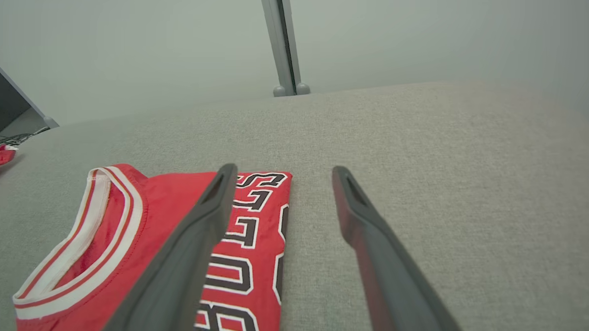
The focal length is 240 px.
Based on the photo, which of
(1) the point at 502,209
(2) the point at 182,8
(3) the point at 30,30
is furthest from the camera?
(3) the point at 30,30

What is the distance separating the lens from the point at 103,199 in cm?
24.8

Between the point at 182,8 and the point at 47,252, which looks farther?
the point at 182,8

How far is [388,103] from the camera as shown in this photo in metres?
0.36

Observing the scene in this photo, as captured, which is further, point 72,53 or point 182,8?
point 72,53

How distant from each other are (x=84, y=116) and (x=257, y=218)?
42.53 inches

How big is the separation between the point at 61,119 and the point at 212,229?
1.28 m

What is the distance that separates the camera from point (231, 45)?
2.123 ft

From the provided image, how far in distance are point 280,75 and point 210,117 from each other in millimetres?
345

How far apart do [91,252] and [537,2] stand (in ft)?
2.90

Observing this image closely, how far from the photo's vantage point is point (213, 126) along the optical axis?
394mm

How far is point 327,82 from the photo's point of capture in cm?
70.2

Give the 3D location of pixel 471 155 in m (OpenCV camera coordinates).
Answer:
(0.193, -0.011, 0.265)

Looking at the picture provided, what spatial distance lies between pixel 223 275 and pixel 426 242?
0.17 m

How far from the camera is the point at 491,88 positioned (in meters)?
0.36

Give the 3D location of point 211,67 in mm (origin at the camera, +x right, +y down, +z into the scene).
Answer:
(-243, -291, 696)

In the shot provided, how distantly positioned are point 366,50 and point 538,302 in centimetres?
60.3

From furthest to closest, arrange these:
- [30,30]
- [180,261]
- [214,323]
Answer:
[30,30]
[214,323]
[180,261]

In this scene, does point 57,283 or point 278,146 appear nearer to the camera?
point 57,283

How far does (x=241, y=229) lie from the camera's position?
20.3cm

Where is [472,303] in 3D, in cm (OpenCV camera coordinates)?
(12.9, 10.0, 17.5)

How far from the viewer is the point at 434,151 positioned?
0.28 meters

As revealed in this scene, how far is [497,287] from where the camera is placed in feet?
0.59
